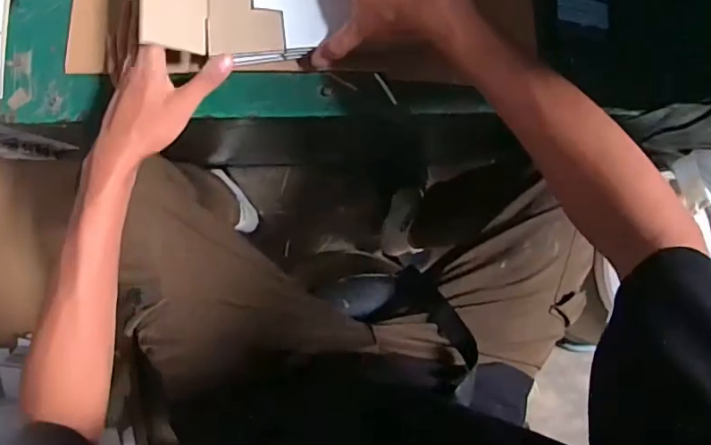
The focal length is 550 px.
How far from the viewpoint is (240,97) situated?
0.527 m

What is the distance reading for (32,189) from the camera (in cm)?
107.2

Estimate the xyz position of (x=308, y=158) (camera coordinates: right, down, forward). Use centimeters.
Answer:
(-9.7, -13.2, 113.4)

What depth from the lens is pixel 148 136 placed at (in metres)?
0.442

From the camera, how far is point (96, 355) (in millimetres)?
404

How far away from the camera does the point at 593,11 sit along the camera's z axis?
1.784 feet

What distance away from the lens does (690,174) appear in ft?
3.081

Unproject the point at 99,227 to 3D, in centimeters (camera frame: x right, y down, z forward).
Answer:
(-20.8, 1.0, 41.6)

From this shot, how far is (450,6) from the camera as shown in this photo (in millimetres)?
411

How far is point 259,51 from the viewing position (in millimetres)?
490

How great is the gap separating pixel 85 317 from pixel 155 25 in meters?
0.260

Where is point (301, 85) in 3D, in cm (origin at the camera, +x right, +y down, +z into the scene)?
(-5.4, -13.6, 53.2)

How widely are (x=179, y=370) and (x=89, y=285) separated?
211 mm

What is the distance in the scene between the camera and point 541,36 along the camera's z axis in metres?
0.554
